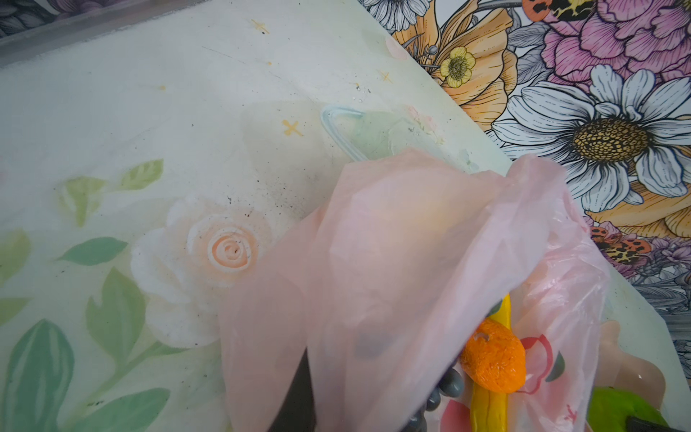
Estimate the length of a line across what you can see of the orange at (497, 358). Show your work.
Actual span: about 5.1 cm
Opposite edges: (479, 384), (515, 336)
Span in pixels = sqrt((515 - 479)^2 + (384 - 336)^2) = 60 px
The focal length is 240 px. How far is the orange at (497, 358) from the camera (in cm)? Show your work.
Depth = focal length * actual span / span in pixels = 240 * 5.1 / 60 = 20.4 cm
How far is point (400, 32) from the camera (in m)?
0.449
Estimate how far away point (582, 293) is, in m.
0.241
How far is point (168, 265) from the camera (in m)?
0.160
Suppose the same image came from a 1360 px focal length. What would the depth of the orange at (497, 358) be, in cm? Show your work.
Depth = focal length * actual span / span in pixels = 1360 * 5.1 / 60 = 115.6 cm
